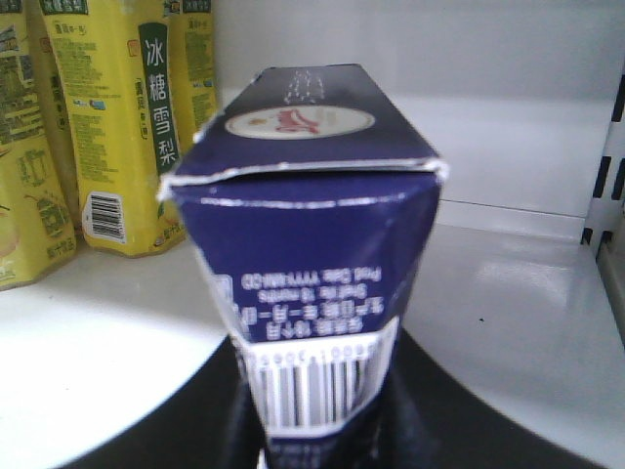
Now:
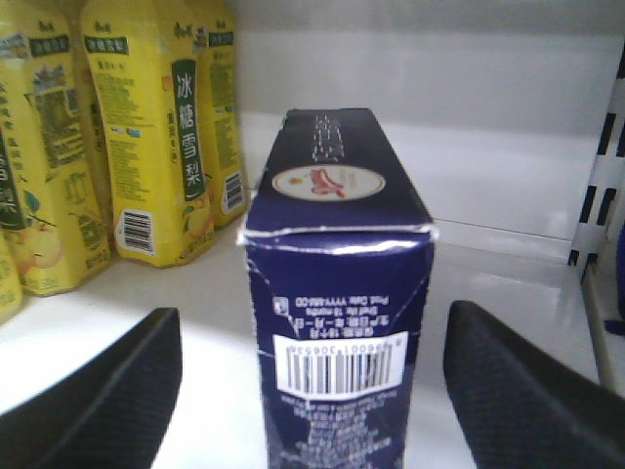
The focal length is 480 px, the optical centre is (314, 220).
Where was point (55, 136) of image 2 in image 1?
[6, 107]
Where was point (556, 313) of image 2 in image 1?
[572, 295]
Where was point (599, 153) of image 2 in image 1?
[613, 120]
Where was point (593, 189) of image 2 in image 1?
[607, 159]
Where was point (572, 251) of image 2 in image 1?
[585, 229]
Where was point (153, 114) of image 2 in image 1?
[119, 83]
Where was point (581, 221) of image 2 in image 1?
[595, 196]
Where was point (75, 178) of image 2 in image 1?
[32, 156]
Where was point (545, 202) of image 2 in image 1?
[555, 176]
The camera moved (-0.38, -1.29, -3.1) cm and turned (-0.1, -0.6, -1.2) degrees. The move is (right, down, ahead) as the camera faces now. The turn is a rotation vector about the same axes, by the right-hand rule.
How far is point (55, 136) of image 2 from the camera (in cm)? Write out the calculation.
In image 1: (6, 107)
Lens distortion: small
Corrected for the turn = (6, 107) rotated by (0.1, 0.6, 1.2) degrees = (15, 101)
Parallax in x = 15 - 55 = -40 px
Pixels from centre = 15 - 314 = -299 px
Depth = (focal length * move right - pixels from centre * move ahead) / parallax = (480 * (-0.38) - (-299) * (-3.1)) / (-40) = (-182.4 - 926.9) / (-40) = -1109.3 / (-40) = 27.7 cm
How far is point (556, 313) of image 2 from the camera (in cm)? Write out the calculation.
In image 1: (572, 295)
Lens distortion: small
Corrected for the turn = (572, 295) rotated by (0.1, 0.6, 1.2) degrees = (577, 300)
Parallax in x = 577 - 556 = 21 px
Pixels from centre = 577 - 314 = 263 px
Depth = (focal length * move right - pixels from centre * move ahead) / parallax = (480 * (-0.38) - 263 * (-3.1)) / 21 = (-182.4 - (-815.3)) / 21 = 632.9 / 21 = 30.1 cm
